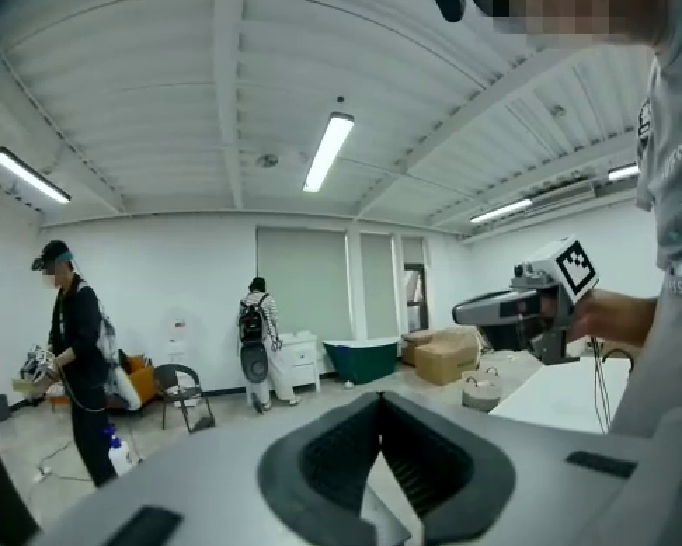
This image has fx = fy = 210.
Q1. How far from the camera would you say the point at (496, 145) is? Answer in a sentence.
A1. The depth is 183 centimeters.

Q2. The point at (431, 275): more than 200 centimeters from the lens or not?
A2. yes

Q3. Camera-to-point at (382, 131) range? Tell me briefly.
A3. Somewhere near 187 centimeters.

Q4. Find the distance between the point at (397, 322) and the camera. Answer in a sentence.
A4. It's about 389 centimeters away.

